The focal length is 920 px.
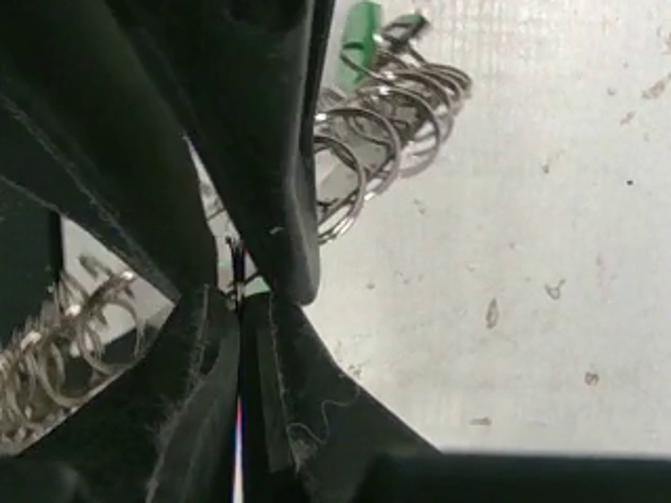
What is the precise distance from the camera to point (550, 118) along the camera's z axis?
1.061 ft

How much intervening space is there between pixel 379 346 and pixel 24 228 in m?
0.138

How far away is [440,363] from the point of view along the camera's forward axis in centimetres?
34.7

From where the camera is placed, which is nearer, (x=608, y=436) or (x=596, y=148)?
(x=596, y=148)

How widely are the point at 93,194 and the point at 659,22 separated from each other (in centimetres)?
25.4

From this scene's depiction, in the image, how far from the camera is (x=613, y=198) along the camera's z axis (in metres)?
0.332

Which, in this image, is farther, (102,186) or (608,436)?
(608,436)

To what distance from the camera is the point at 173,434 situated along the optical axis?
0.275 ft

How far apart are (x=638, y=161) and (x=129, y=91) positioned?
25.0cm

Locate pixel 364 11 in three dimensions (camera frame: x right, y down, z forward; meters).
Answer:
(0.010, -0.082, 0.311)

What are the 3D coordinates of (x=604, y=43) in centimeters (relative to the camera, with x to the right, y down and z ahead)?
(9.1, -7.2, 31.7)

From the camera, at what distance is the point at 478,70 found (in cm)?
31.8

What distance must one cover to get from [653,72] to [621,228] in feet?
0.183

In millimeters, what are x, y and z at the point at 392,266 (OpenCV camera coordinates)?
(20, 5, 336)

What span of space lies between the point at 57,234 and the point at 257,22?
25.8 centimetres

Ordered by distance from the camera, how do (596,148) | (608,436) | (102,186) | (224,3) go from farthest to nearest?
(608,436) > (596,148) > (102,186) > (224,3)

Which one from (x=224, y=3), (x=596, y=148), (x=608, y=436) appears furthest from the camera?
(x=608, y=436)

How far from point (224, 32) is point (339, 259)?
0.809ft

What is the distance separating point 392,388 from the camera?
0.349m

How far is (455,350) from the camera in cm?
34.6

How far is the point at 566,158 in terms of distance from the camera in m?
0.328

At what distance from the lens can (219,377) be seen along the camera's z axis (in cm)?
10.2
